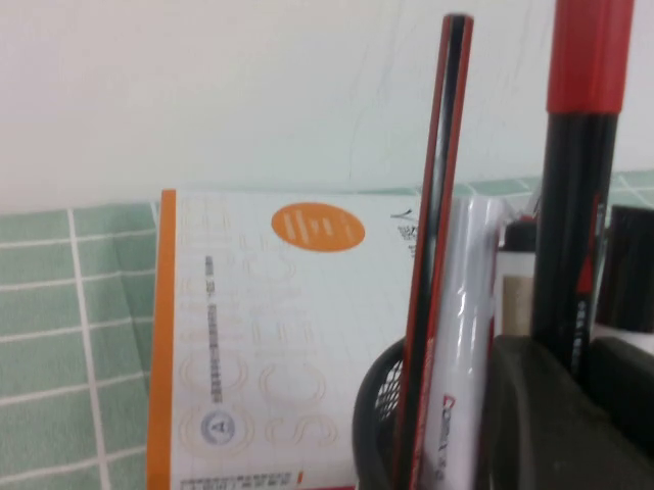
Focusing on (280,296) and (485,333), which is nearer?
(485,333)

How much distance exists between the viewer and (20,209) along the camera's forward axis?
1.263 feet

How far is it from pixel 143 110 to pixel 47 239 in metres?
0.094

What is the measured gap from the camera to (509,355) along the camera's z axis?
3.97 inches

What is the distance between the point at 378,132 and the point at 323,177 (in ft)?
0.164

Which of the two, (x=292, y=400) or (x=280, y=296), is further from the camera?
(x=280, y=296)

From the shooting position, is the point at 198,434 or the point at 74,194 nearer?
the point at 198,434

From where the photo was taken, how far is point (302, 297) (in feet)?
0.995

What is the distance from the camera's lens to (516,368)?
0.095 metres

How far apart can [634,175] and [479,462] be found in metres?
0.509

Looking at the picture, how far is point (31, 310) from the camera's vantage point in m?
0.310

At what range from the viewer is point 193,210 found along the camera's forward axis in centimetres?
35.0

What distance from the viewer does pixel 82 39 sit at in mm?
339

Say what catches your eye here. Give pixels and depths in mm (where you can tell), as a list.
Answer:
- book cover (267, 338): 275 mm
- mesh cup (377, 403)

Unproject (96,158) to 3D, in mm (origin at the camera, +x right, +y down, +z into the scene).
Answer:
(-137, -58, 382)

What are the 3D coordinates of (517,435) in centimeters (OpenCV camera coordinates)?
(2.3, 2.1, 7.3)

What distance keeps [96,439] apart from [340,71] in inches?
10.45

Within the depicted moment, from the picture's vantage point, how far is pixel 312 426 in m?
0.238
